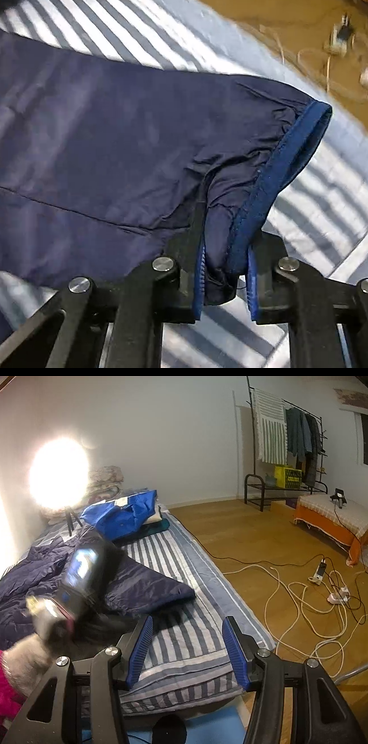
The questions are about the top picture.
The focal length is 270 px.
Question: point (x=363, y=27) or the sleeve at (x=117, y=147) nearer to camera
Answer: the sleeve at (x=117, y=147)

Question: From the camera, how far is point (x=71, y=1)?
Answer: 26.0 centimetres

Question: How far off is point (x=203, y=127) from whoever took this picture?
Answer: 17.9 centimetres

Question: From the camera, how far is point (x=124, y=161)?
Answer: 17.6 centimetres

